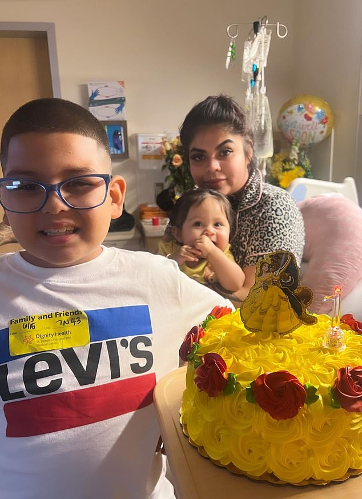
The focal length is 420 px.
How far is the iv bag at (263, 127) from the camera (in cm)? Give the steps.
Edges: (259, 95), (264, 160)
True span ≈ 37.2 cm
Apparent span = √((264 - 259)² + (160 - 95)²) = 65 px
Depth = focal length · true span / apparent span = 420 · 37.2 / 65 = 240.4 cm
